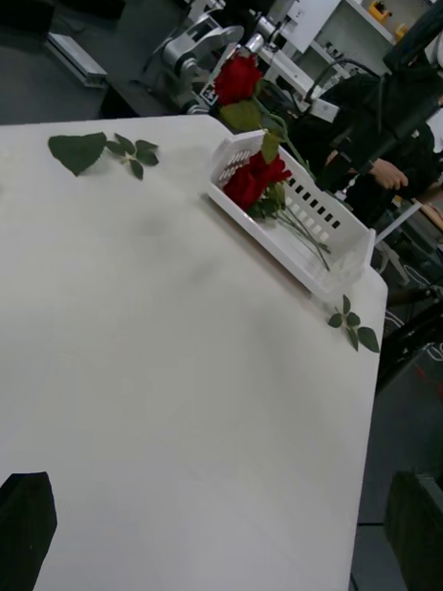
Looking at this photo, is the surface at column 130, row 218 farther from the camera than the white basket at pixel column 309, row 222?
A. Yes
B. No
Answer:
B
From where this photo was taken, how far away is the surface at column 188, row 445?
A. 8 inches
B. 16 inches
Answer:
B
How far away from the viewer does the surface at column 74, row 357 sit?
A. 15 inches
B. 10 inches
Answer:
A
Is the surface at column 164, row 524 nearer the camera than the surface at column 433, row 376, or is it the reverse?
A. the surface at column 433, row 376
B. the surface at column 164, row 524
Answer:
B
